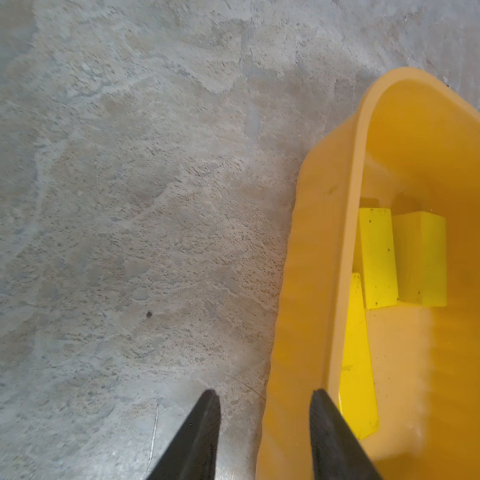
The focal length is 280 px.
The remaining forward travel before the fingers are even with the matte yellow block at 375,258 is 3.8 inches.
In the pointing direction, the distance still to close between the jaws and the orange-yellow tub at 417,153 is 5.8 inches.
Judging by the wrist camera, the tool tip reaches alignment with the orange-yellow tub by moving up.
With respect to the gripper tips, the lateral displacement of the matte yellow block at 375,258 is 2.8 inches to the right.
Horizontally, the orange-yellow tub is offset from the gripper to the right.
